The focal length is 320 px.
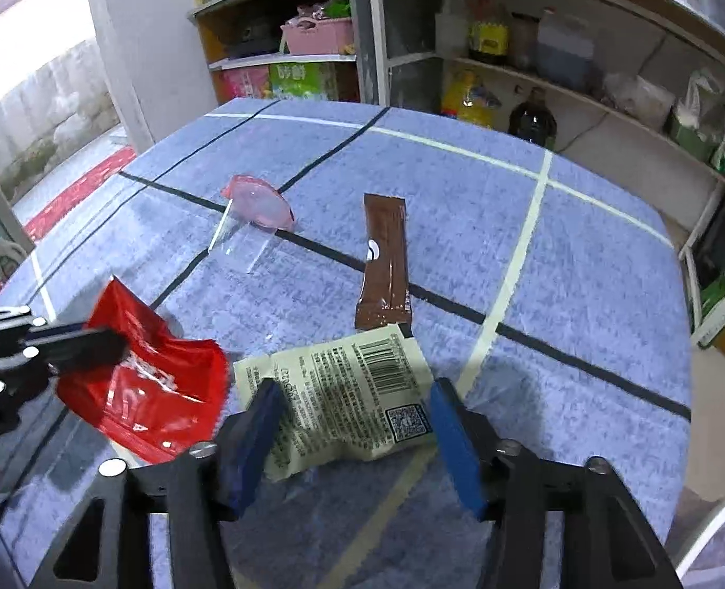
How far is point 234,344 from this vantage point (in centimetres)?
14.6

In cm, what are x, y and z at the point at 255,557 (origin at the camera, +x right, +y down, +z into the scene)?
(-3.9, 9.8, 8.6)

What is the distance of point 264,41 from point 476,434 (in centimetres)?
115.5

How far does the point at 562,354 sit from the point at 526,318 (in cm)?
2.6

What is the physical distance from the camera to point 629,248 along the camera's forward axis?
0.170 m

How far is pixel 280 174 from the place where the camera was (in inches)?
9.46

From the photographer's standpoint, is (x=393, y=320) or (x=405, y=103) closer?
(x=393, y=320)

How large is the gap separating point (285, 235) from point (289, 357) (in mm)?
88

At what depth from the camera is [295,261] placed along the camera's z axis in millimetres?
178

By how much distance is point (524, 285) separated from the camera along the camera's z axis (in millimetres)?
157

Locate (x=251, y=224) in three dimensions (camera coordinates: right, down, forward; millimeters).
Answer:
(-73, -47, 203)

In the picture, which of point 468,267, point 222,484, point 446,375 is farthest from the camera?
point 468,267

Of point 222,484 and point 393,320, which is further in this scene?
point 393,320

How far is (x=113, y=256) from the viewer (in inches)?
7.89

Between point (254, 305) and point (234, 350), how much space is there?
2.7 centimetres

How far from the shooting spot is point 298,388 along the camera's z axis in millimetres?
124

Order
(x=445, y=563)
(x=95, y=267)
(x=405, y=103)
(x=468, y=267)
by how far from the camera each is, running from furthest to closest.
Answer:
(x=405, y=103) → (x=95, y=267) → (x=468, y=267) → (x=445, y=563)

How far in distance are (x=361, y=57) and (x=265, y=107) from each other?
42.3cm

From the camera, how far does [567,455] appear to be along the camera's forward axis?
0.334ft

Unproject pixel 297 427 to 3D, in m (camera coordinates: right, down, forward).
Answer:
(-0.025, 0.050, 0.114)

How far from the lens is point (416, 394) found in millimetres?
123

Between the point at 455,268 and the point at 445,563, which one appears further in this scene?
the point at 455,268

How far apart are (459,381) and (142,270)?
0.207m
